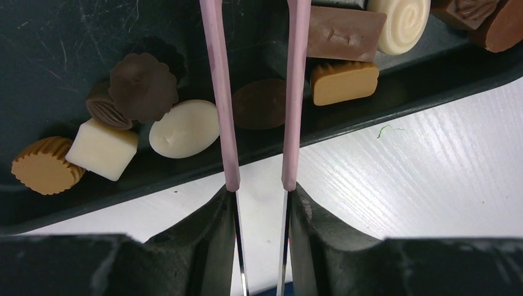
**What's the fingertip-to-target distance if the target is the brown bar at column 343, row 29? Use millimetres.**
86 millimetres

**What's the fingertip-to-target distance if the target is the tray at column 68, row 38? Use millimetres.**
115 millimetres

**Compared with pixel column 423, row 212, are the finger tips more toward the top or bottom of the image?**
top

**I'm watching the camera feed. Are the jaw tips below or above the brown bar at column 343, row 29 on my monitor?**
below

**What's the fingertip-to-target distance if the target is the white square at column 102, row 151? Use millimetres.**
84 millimetres

